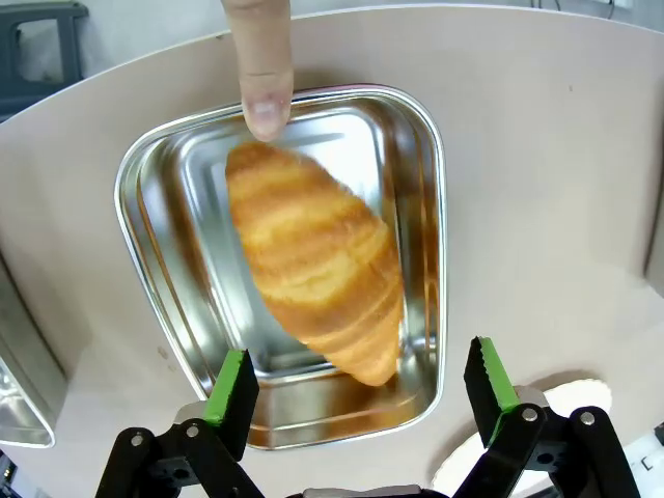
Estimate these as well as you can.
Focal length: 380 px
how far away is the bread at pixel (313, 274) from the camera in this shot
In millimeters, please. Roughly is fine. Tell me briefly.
Close to 161 millimetres.
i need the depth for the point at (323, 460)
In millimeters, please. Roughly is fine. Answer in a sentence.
It's roughly 301 millimetres from the lens.
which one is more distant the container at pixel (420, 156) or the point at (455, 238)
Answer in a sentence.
The point at (455, 238) sits farther back.
